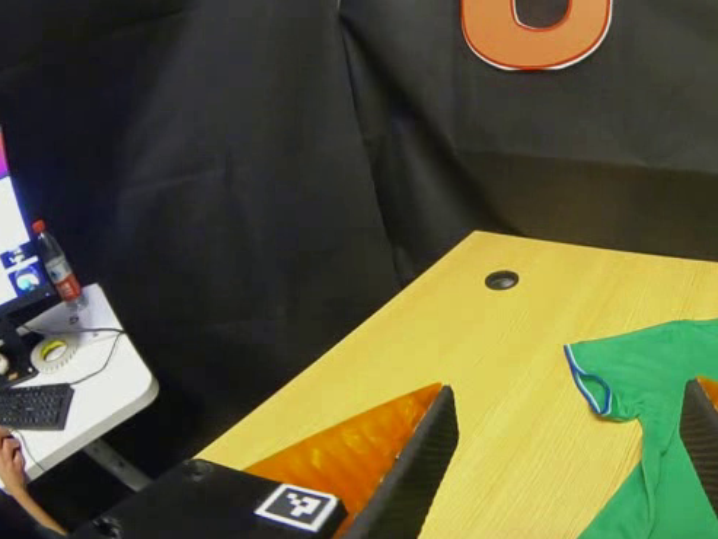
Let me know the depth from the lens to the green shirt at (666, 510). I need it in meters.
The camera is 0.28 meters from the green shirt at (666, 510).
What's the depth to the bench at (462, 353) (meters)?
The camera is 0.56 meters from the bench at (462, 353).
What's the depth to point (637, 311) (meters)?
I'd say 0.51 meters.
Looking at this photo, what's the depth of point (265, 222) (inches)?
35 inches, roughly.
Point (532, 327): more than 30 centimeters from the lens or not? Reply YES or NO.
YES
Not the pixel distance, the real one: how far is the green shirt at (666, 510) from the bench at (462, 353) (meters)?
Around 0.32 meters, point to point.
